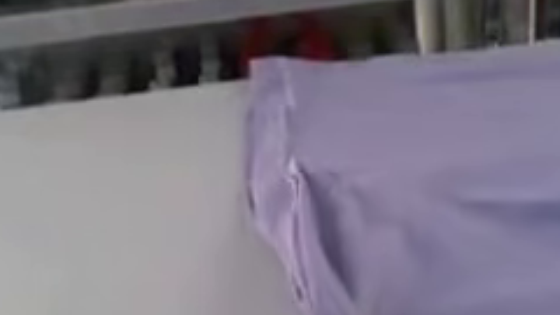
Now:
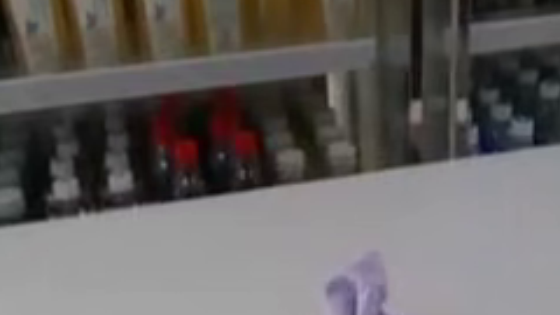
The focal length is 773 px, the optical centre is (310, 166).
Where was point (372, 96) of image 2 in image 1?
[457, 21]
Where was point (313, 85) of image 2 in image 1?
[399, 9]
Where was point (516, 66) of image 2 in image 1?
out of view
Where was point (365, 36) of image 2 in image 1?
out of view
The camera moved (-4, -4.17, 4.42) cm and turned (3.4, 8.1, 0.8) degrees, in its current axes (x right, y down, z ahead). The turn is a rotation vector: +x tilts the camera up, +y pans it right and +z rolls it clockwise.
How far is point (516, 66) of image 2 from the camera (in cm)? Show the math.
Match in image 1: out of view, so can't triangulate
Estimated depth ≈ 123.1 cm
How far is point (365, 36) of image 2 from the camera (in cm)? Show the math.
Match in image 1: out of view, so can't triangulate
Estimated depth ≈ 96.0 cm
